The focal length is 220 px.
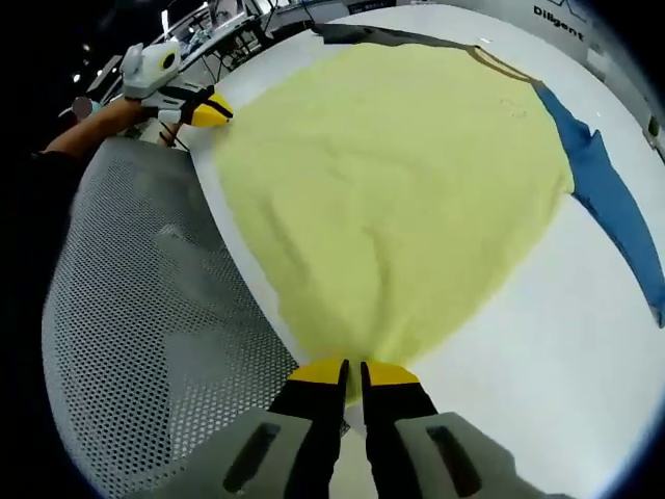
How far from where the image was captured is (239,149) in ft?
0.69

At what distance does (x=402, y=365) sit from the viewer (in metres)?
0.12

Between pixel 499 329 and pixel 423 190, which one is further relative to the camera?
pixel 423 190

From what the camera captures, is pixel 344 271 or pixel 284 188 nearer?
pixel 344 271

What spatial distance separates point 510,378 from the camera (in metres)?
0.09

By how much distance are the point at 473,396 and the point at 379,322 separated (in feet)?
0.26

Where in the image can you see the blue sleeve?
(613, 207)

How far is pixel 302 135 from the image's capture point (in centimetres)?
18.6

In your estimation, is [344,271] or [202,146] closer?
[344,271]

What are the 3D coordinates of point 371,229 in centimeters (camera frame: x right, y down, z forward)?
(1.7, -2.1, 14.2)

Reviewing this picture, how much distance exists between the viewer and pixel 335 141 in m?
0.17

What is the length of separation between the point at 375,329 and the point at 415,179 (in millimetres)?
105

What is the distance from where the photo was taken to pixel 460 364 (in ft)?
0.35

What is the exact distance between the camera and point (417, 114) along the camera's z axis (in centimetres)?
16.1

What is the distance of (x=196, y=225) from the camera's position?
7.66 inches

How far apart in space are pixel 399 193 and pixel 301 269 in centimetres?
8.5

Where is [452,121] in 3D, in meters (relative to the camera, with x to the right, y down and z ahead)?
(0.097, -0.125, 0.150)

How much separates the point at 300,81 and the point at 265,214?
222 mm
